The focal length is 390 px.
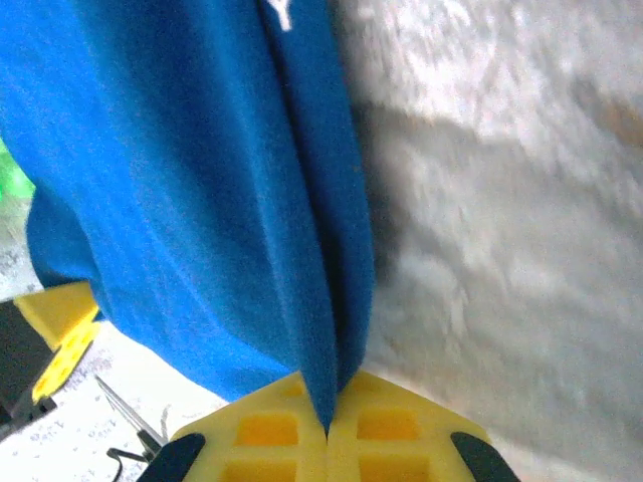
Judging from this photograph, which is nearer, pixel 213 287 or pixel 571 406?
pixel 571 406

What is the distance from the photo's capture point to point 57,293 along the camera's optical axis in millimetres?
213

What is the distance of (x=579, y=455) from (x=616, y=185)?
5.2 cm

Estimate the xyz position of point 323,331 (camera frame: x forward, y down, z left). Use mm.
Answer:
(78, 18, 0)

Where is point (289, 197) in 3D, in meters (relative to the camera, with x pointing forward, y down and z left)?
(0.075, -0.008, 0.006)

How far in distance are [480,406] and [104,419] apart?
821 mm

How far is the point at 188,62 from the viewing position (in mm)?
84

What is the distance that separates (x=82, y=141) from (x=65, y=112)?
1.1 centimetres

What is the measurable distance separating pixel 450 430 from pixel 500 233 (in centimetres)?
3.3

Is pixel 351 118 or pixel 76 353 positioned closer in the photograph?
pixel 351 118

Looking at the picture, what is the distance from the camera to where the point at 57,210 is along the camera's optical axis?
205 millimetres

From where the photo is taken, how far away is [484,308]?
0.233 ft

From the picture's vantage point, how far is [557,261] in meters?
0.06

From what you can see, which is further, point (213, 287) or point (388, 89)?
point (213, 287)

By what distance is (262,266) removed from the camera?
100 millimetres

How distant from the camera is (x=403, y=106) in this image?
0.06 meters

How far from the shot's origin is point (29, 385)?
19.6cm

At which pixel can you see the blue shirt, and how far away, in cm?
(201,202), 9.6 cm
